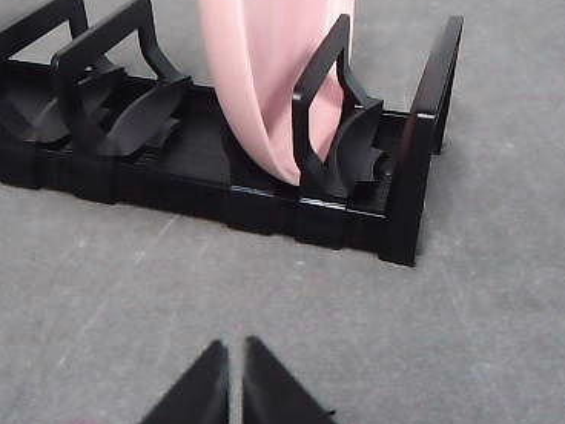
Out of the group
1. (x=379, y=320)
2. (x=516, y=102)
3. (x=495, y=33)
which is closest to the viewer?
(x=379, y=320)

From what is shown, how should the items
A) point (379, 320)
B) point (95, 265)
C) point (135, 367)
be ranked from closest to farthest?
point (135, 367), point (379, 320), point (95, 265)

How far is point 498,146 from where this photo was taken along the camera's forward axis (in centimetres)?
42.0

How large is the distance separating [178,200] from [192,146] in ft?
0.21

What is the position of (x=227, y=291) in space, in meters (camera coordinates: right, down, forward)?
(-0.024, 0.035, 0.311)

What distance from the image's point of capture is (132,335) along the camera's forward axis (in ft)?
0.94

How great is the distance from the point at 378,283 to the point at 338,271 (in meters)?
0.02

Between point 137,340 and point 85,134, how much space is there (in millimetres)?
124

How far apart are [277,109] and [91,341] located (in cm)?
15.0

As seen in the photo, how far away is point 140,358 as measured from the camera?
0.28m

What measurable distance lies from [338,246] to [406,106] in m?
0.16

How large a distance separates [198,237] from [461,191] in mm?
144

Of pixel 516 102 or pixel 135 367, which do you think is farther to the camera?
pixel 516 102

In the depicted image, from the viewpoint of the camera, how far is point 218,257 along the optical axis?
33.0 centimetres

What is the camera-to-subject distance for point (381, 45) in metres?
0.55

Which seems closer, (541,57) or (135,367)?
(135,367)

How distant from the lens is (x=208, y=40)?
0.892 ft

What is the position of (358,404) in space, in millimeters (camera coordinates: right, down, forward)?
(28, 71, 261)

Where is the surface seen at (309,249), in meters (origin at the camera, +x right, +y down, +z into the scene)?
(0.013, 0.018, 0.338)

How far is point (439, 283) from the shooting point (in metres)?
0.32

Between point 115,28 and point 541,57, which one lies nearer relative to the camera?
point 115,28

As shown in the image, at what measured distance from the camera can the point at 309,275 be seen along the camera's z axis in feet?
1.05

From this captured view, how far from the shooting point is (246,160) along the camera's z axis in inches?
13.53
